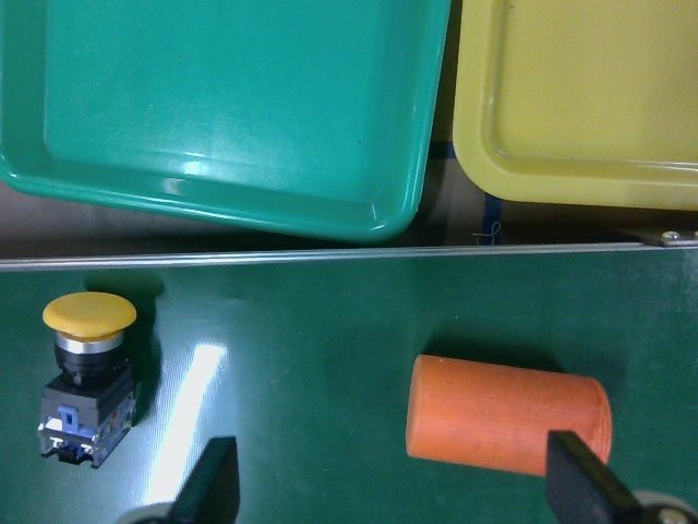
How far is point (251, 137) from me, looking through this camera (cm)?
30 centimeters.
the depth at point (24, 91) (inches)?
12 inches.
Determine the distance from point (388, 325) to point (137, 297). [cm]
12 centimeters.
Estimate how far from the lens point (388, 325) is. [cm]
24 centimeters.
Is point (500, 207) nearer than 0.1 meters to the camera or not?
No.
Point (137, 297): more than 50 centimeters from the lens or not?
No.
